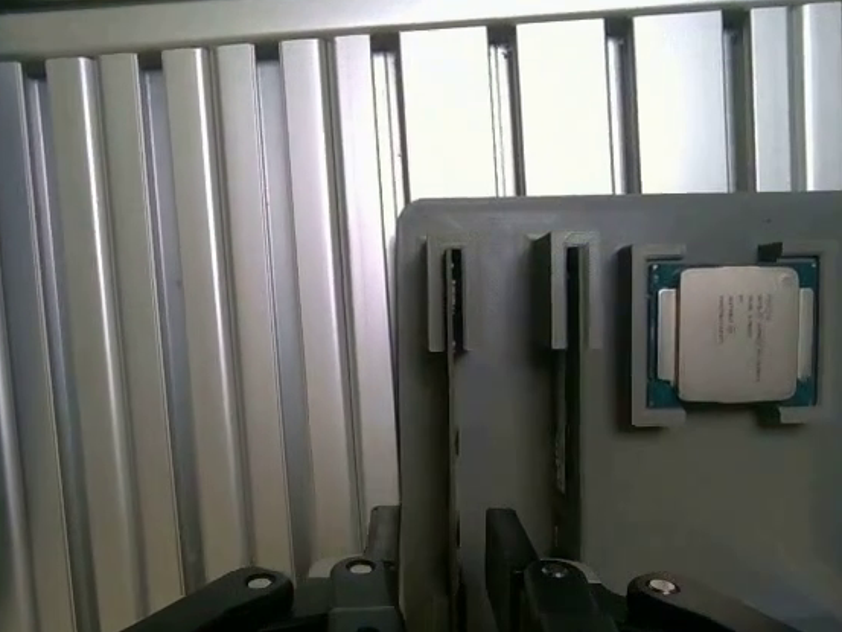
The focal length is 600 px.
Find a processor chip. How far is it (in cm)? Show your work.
Position in the image: (737, 335)
Edges: (739, 267), (739, 402)
Span in the image = 402 - 267 = 135 px
Actual span ≈ 4.2 cm
Distance = focal length * actual span / span in the image = 600 * 4.2 / 135 = 18.7 cm
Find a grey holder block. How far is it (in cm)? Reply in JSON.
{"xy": [646, 416], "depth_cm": 19.0}
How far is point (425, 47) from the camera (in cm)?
20.2
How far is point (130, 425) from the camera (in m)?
0.210
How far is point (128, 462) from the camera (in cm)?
21.1
